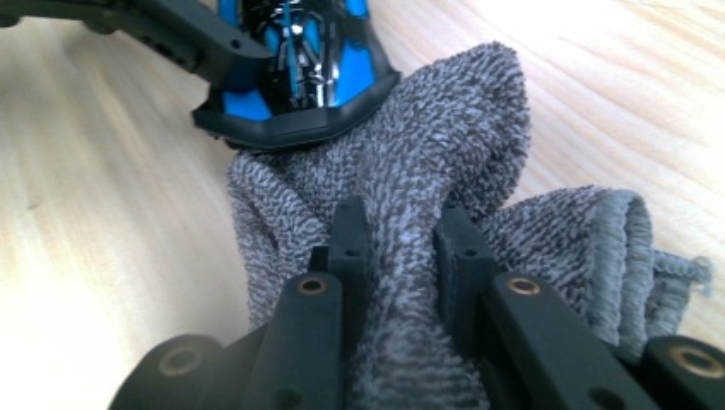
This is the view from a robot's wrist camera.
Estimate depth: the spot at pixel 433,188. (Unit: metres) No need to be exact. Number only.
0.08

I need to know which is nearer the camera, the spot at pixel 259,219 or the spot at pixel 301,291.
spot at pixel 301,291

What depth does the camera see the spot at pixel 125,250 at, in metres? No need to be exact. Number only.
0.14

